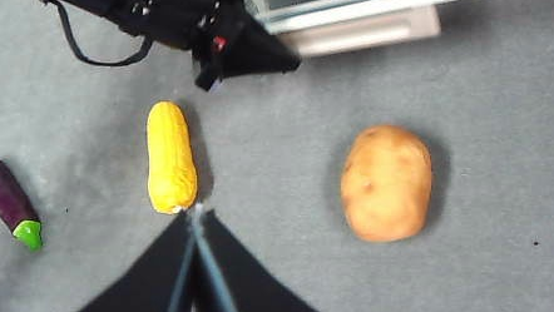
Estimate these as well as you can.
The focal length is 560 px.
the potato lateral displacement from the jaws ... right 131 millimeters
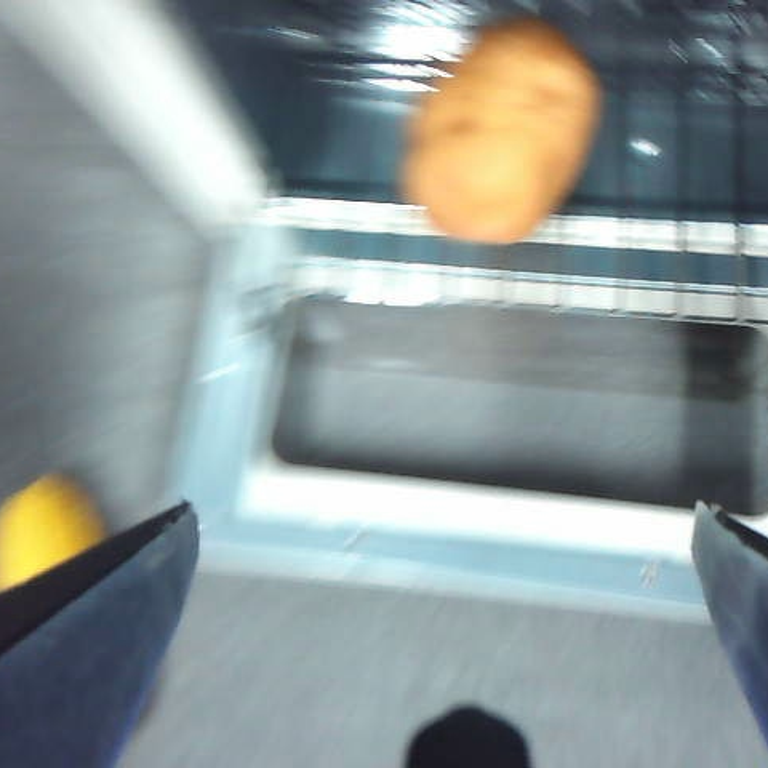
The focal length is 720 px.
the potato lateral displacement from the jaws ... right 14 millimeters
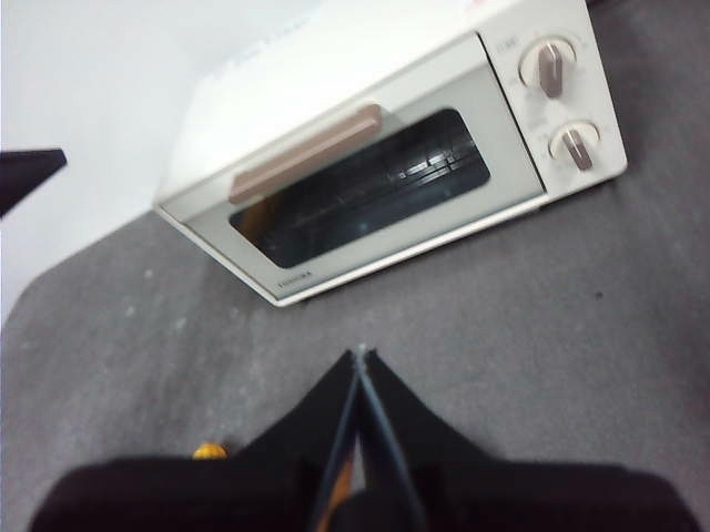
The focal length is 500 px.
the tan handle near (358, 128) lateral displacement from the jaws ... left 3 millimeters
